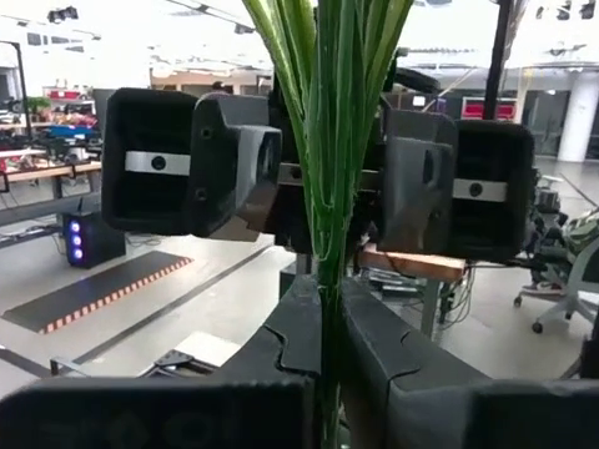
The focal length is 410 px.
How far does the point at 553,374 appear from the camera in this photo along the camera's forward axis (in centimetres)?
224.2

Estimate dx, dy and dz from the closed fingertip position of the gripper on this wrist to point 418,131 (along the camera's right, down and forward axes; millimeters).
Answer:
(40, -58, 57)

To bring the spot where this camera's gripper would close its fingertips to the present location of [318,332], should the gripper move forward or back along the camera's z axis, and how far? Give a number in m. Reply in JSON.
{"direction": "back", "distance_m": 0.036}

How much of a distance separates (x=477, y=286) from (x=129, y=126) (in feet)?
11.643

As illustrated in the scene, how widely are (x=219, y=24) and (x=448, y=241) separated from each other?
5.569 meters

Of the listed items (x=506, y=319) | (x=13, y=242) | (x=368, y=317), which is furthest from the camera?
(x=13, y=242)

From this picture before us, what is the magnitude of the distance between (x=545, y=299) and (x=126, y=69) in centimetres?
526.0

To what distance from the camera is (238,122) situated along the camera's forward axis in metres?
0.162

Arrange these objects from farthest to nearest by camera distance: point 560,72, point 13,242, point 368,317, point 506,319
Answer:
point 560,72 > point 13,242 > point 506,319 > point 368,317

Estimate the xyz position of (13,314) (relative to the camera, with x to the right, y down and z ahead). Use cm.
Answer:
(-190.1, 60.1, 262.4)

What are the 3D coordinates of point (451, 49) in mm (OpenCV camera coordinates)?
(1804, -2088, 4834)

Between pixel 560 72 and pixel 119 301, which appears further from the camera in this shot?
pixel 560 72

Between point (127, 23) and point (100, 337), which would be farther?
point (127, 23)

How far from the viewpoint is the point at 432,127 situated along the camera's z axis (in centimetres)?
16.8

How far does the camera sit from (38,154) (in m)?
3.453

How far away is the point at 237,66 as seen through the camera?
17.100ft

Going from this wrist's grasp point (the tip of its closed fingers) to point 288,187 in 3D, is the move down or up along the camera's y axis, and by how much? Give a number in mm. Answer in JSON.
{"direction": "up", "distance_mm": 36}

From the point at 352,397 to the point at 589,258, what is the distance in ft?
9.535

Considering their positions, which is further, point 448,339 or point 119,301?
point 119,301

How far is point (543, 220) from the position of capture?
144.9 centimetres

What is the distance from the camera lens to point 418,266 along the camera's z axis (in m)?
1.596

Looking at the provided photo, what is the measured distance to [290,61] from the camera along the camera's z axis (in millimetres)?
95

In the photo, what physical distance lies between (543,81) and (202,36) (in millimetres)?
4167

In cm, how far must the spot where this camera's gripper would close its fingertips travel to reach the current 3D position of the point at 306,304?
2.5

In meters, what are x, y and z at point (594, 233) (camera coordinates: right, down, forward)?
(1.694, 0.054, 2.326)

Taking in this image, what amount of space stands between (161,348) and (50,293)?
3.947 feet

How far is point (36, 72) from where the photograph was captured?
4868mm
